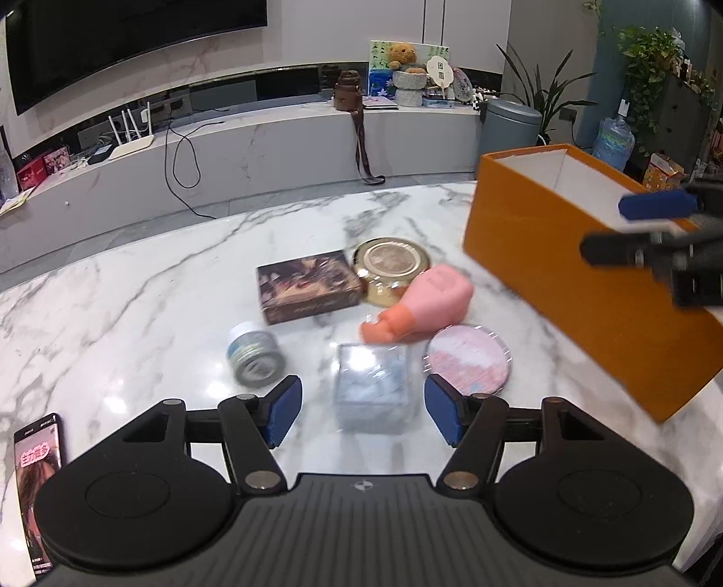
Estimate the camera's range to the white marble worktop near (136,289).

12.5in

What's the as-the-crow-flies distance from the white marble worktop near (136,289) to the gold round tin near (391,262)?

11.1in

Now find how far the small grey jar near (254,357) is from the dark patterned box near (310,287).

3.5in

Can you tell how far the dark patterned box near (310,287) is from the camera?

11.4in

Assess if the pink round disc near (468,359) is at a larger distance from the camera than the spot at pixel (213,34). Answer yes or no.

No

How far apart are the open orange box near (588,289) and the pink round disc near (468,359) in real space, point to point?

5.0in

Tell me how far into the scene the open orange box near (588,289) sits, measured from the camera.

9.6in

